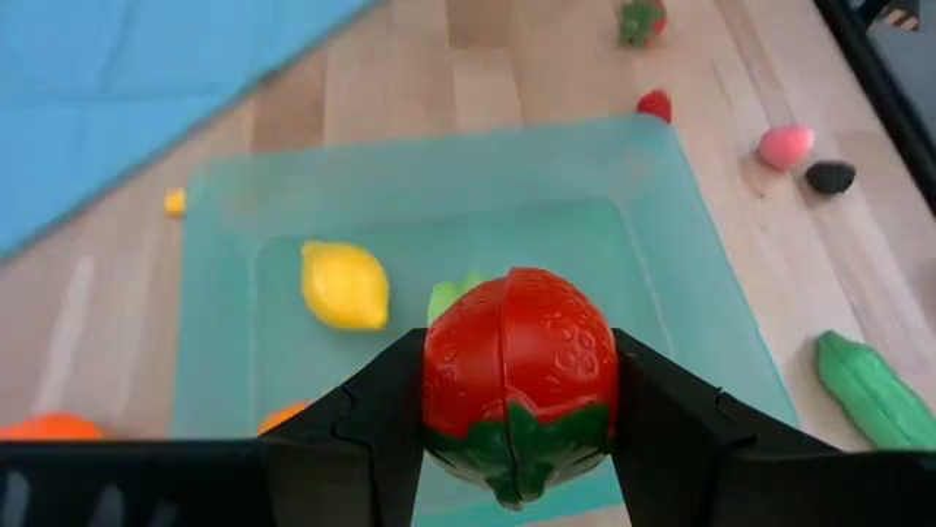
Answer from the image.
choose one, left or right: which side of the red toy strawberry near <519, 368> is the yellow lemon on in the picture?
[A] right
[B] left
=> B
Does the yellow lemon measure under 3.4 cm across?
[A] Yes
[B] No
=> B
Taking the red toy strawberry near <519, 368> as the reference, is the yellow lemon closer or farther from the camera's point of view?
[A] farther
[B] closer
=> A
